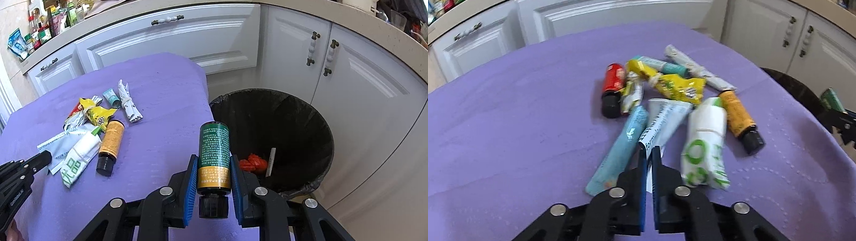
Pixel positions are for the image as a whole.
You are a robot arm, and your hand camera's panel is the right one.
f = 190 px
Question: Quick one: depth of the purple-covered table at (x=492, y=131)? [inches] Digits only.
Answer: 6.5

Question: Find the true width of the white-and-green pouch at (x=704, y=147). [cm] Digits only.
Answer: 3.2

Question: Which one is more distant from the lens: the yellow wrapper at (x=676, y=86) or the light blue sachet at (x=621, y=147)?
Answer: yellow wrapper

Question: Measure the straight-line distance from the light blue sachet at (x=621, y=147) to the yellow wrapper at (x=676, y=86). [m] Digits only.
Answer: 0.092

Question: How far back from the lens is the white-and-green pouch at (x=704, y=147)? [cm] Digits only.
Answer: 13.3

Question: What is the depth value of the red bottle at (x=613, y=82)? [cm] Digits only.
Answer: 19.7

